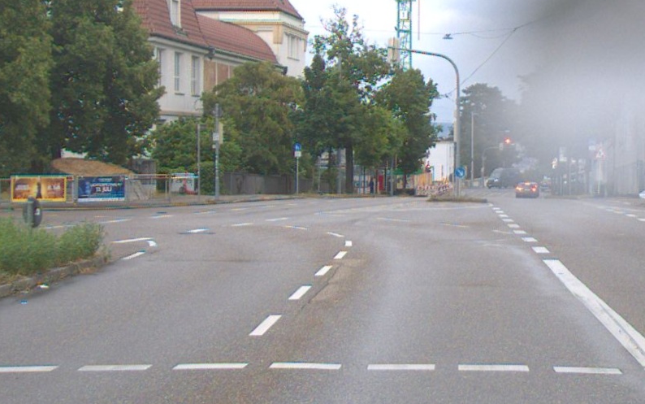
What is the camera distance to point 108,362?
10237 mm

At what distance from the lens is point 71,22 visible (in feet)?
196

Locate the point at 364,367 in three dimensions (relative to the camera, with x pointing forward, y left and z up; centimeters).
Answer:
(959, -31, -114)

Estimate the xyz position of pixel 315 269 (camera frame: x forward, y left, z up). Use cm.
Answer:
(1860, 9, -89)

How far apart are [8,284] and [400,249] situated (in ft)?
26.8

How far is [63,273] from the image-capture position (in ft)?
58.0

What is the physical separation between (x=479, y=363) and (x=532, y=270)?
8657mm

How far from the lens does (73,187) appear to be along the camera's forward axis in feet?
174

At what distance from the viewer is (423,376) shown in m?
9.14

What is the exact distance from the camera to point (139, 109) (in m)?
60.5

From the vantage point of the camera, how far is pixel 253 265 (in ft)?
63.4

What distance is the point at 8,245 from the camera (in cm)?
1640

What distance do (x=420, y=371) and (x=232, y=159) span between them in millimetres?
59695

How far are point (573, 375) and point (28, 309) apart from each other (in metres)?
6.97

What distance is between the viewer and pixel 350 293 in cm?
1498

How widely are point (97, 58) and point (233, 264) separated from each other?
133 ft

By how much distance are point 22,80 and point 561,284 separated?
125ft

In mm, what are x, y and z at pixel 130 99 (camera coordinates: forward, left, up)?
(60626, 8574, 4420)
